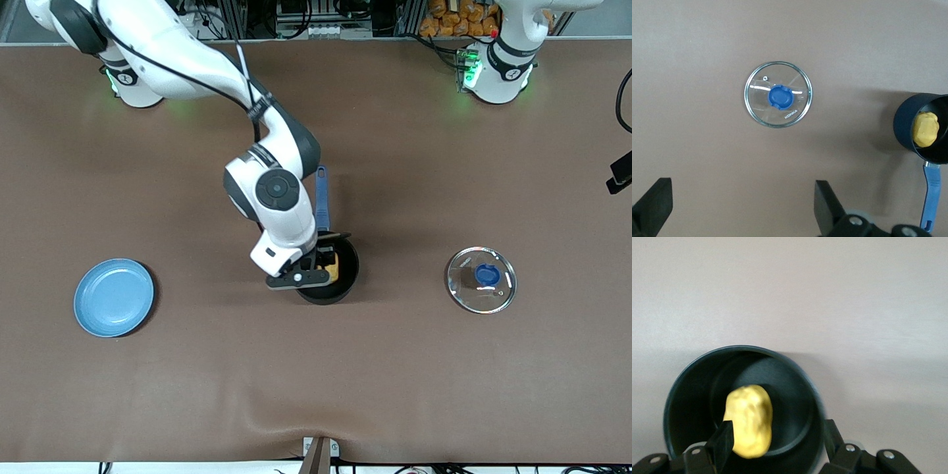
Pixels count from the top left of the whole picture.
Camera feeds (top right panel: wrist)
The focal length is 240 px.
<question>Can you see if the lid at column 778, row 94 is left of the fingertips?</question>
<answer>no</answer>
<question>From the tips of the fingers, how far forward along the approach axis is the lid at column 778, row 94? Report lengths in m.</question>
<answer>0.418 metres</answer>
